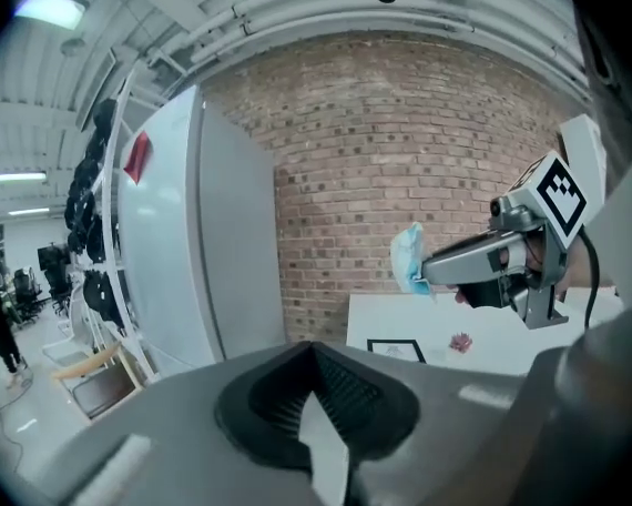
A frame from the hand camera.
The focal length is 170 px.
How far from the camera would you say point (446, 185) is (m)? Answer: It's 0.705 metres away.
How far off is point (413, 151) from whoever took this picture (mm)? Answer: It's roughly 716 millimetres from the lens.
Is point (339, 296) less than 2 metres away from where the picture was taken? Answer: yes
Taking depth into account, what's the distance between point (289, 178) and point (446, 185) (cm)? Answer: Close to 82.2 centimetres.
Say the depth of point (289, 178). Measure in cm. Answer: Close to 87.0 centimetres.
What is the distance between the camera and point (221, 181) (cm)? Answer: Its depth is about 45.5 centimetres.
